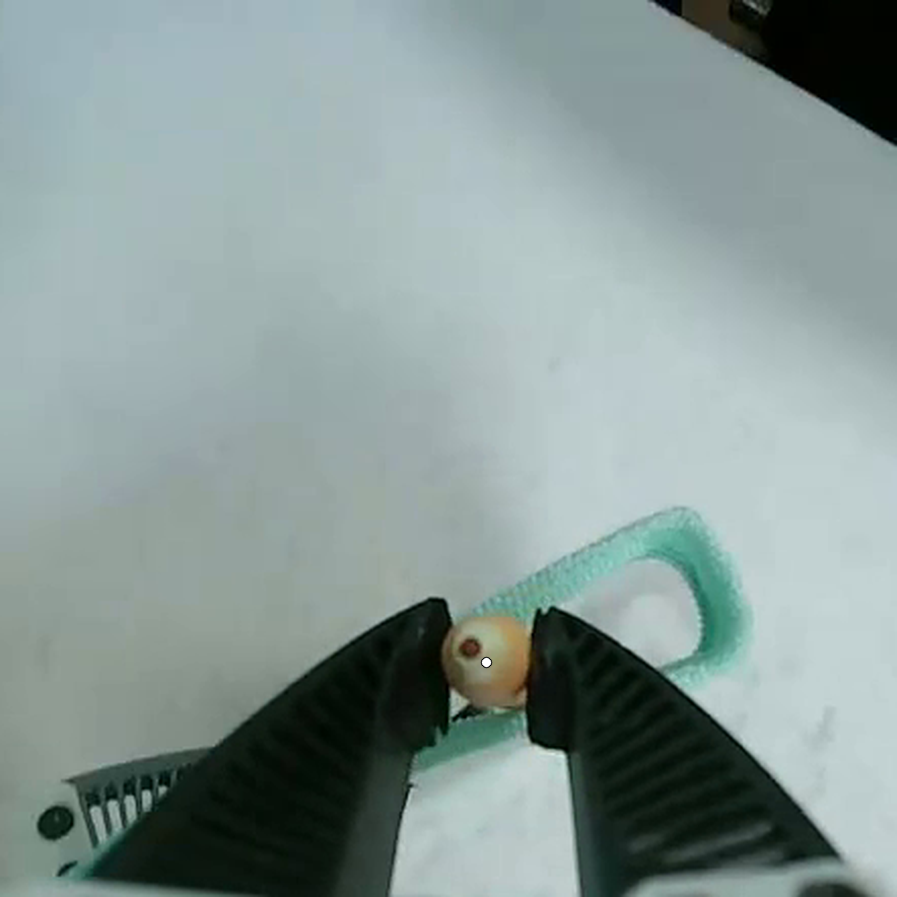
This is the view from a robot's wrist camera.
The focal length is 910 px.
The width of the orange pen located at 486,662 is 1.2 cm.
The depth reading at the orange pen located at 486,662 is 12.9 cm.
